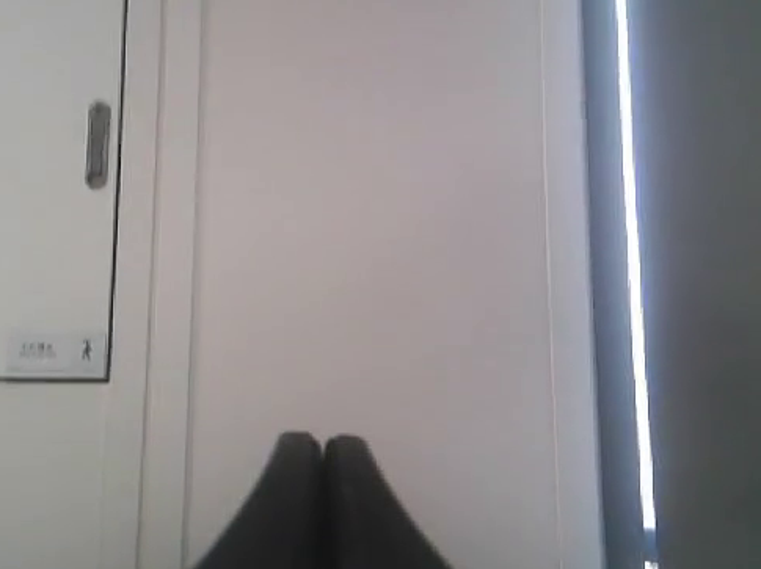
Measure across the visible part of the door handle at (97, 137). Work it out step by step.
Real size ~ 11.4 cm
Opposite edges: (95, 189), (100, 101)
Apparent size = sqrt((100 - 95)**2 + (189 - 101)**2) = 88 px
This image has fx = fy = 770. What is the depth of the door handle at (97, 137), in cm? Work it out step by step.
Distance = focal length * real size / apparent size = 770 * 11.4 / 88 = 99.8 cm
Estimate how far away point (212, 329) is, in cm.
102.6
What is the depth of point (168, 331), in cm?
101.8
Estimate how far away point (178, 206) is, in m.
1.026
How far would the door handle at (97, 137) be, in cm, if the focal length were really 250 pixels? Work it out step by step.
Distance = focal length * real size / apparent size = 250 * 11.4 / 88 = 32.4 cm
